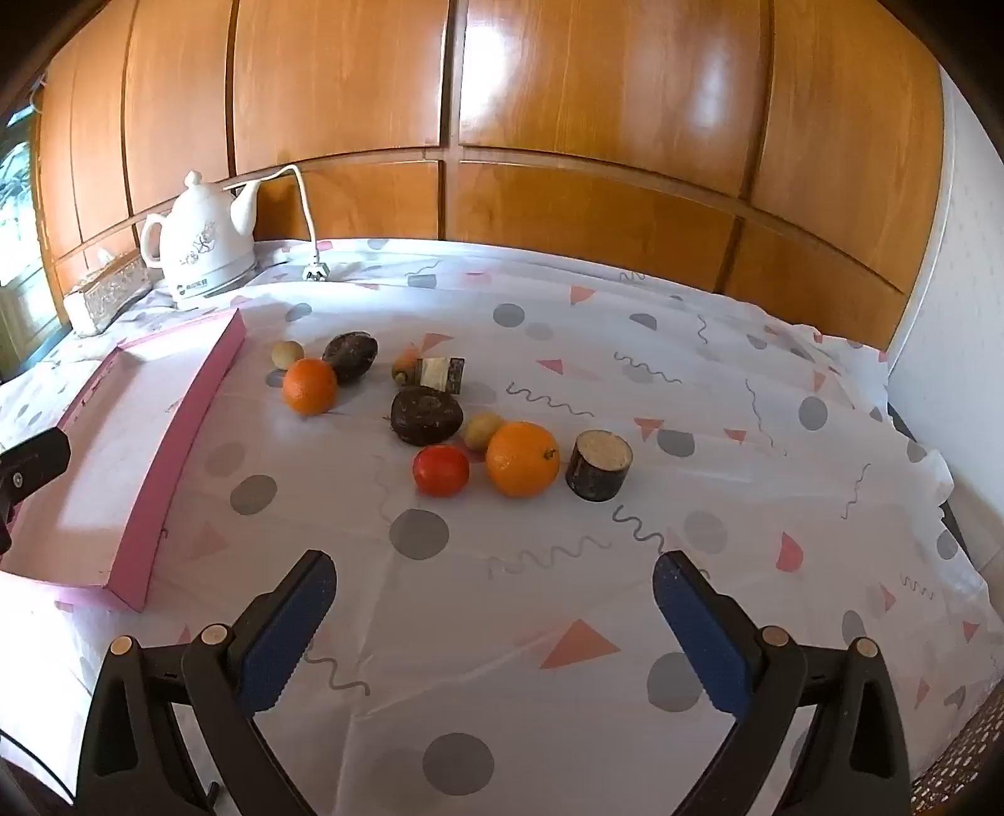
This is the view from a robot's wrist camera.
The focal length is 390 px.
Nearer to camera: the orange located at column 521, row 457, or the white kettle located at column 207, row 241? Should be the orange.
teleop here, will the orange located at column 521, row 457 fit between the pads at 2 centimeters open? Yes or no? No
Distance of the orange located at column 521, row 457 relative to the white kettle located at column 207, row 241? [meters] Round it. Around 0.50 meters.
